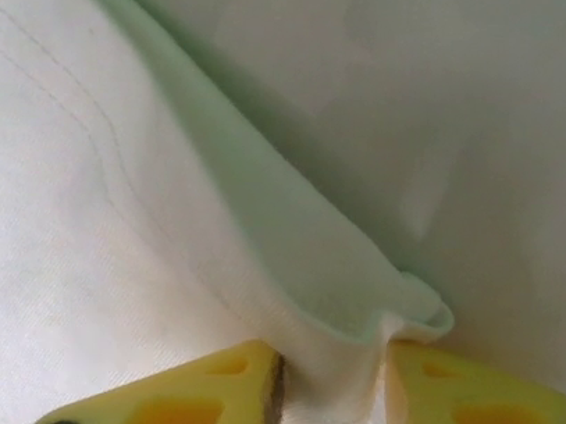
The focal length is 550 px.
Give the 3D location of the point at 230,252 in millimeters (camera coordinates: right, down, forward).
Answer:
(-8, 6, 84)

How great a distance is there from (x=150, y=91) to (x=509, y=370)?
73 mm

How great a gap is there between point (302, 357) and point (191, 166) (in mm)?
33

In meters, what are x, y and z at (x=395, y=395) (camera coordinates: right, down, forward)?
(0.017, 0.028, 0.085)

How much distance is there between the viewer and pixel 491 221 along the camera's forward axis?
0.079 m

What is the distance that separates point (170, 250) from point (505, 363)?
0.059 m

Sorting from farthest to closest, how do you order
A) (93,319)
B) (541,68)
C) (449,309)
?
(93,319), (449,309), (541,68)

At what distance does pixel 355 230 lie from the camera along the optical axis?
0.271ft

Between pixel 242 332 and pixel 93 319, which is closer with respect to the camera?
pixel 242 332

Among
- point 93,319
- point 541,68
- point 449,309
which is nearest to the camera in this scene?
point 541,68

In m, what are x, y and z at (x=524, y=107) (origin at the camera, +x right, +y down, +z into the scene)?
(0.032, -0.014, 0.070)

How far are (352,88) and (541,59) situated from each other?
2.6 cm

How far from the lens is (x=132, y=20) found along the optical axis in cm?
8.3

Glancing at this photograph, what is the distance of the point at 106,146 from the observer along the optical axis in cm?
9.4

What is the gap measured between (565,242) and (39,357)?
4.48 inches

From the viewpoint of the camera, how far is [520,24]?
0.065 metres

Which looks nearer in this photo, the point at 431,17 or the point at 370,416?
the point at 431,17

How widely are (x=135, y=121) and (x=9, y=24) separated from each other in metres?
0.029

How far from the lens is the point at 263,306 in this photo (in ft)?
0.275

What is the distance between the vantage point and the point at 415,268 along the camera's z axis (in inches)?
3.41

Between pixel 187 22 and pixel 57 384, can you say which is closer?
pixel 187 22

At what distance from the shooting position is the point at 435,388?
0.074 m

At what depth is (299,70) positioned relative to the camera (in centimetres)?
7.8
